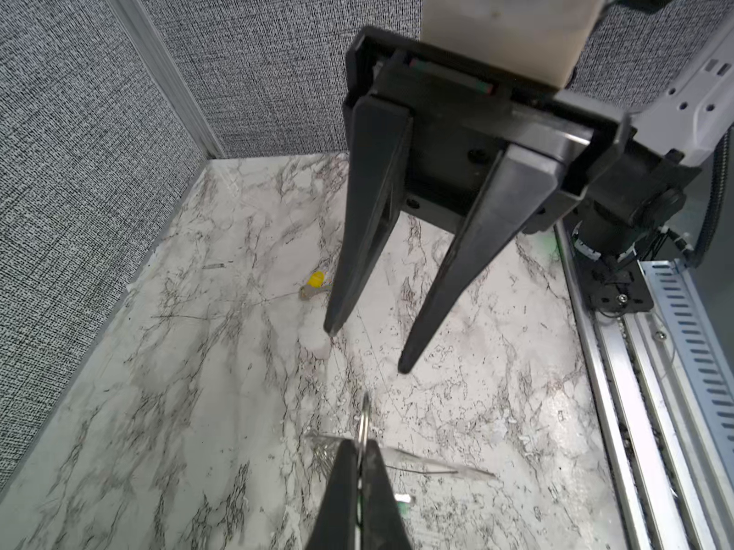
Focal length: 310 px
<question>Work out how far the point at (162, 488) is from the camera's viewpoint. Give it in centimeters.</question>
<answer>35.2 centimeters</answer>
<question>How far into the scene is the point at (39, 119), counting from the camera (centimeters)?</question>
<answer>44.3 centimeters</answer>
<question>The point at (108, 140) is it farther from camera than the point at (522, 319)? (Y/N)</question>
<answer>Y</answer>
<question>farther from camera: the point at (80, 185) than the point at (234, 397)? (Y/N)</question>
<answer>Y</answer>
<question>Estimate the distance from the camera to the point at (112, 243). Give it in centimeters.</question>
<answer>54.7 centimeters</answer>
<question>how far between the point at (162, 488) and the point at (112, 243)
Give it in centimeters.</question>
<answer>41.6 centimeters</answer>
